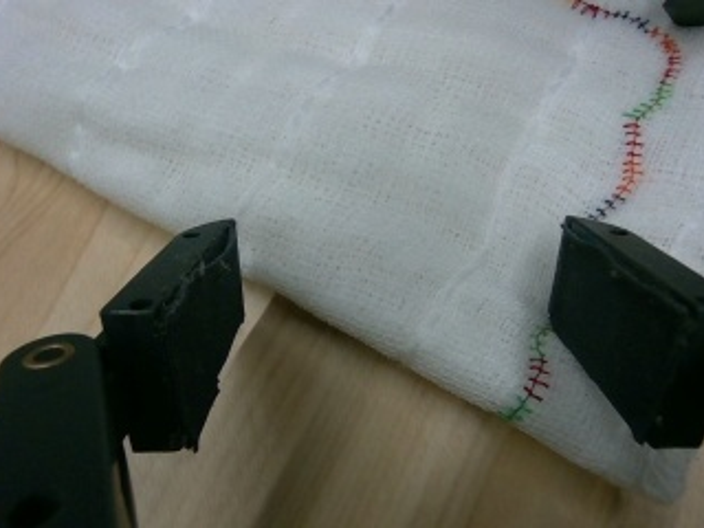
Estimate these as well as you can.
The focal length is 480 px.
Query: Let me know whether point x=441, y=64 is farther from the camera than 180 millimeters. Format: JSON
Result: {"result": false}
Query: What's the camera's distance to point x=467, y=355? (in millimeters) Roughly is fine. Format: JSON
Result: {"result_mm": 95}
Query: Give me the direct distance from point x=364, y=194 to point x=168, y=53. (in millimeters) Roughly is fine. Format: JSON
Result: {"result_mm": 74}
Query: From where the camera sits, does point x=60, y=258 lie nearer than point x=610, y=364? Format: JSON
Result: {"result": false}
